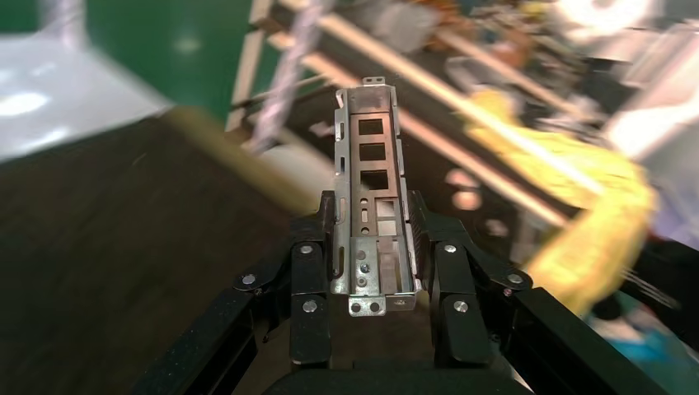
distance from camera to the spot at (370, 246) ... 15.2 cm
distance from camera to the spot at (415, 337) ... 34.9 cm
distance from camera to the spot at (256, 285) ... 10.4 cm
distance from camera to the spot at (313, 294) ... 9.9 cm
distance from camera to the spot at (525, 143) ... 84.0 cm
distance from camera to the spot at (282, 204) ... 40.6 cm
